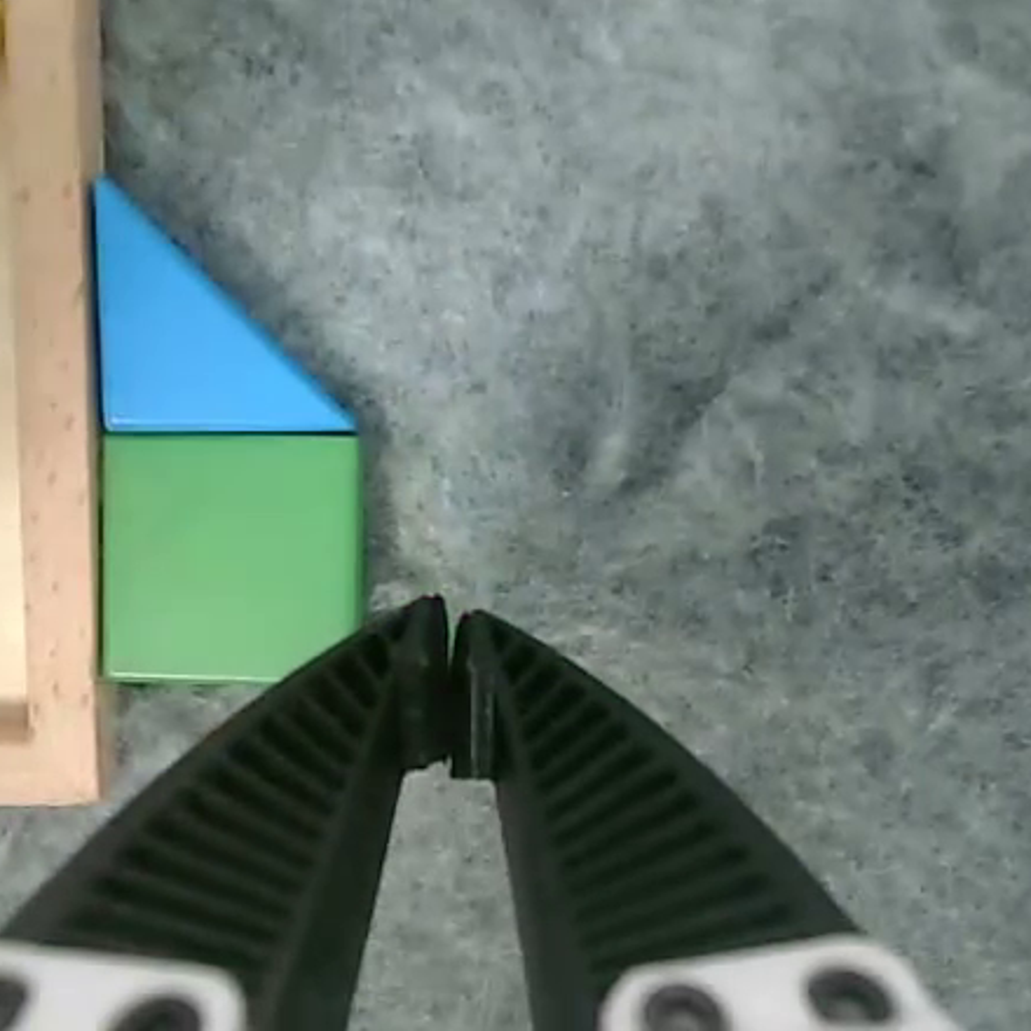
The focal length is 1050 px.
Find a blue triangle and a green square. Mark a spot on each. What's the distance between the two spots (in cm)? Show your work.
Blue triangle: pixel (188, 362), depth ≈ 14.7 cm
Green square: pixel (230, 528), depth ≈ 14.8 cm
Gap across the image ≈ 2.4 cm
Depth gap = 14.8 - 14.7 = 0.1 cm
Straight-line distance = sqrt(gap across the image^2 + depth gap^2) = sqrt(2.4^2 + 0.1^2) = 2.4 cm
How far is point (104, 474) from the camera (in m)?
0.15
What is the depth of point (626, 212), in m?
0.15
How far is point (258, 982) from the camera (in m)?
0.08
